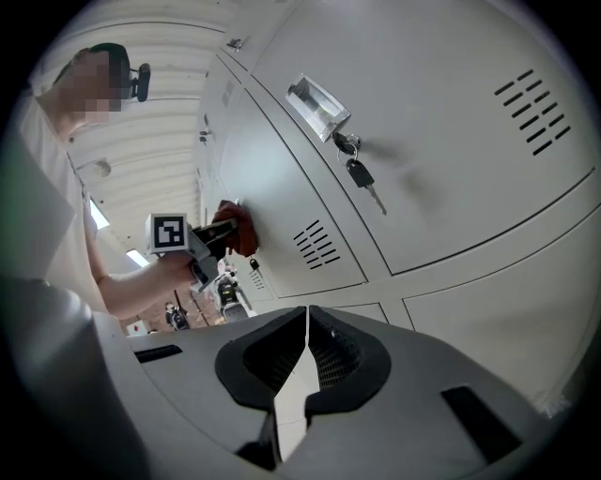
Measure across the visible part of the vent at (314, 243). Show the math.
True size ≈ 5.9 cm
Edge pixels: (306, 229), (325, 264)
Size in the image = √((325 - 306)² + (264 - 229)²) = 40 px
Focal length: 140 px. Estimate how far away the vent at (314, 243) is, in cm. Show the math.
Distance from the camera = focal length · true size / size in the image = 140 · 5.9 / 40 = 20.6 cm
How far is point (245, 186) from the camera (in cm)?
29.3
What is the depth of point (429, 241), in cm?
10.3
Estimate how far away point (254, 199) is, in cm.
28.3
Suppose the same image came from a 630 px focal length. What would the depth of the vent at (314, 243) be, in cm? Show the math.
Distance from the camera = focal length · true size / size in the image = 630 · 5.9 / 40 = 92.9 cm
